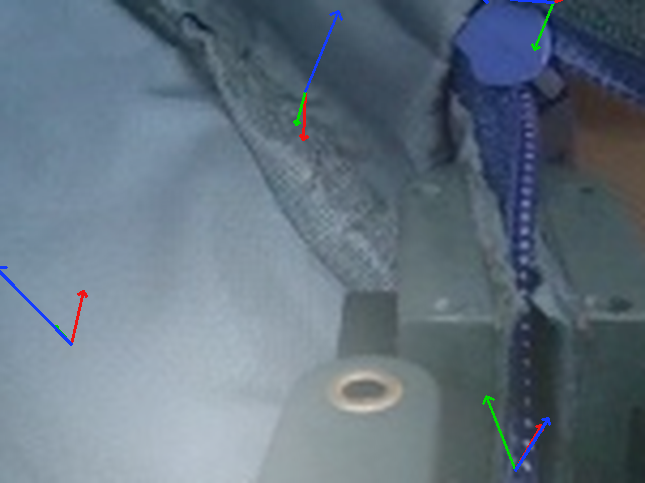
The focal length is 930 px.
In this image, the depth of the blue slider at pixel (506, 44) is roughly 105 millimeters.
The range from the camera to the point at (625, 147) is 163 millimeters.
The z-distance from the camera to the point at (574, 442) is 76 millimeters.
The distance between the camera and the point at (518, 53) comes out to 104 millimeters.
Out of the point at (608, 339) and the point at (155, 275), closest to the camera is the point at (608, 339).
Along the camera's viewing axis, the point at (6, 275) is 143 millimeters out.
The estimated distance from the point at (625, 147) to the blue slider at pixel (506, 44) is 67 millimeters.
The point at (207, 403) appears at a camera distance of 119 millimeters.
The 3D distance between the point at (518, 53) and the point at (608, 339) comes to 42 millimeters.
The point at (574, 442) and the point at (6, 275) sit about 96 millimeters from each other.
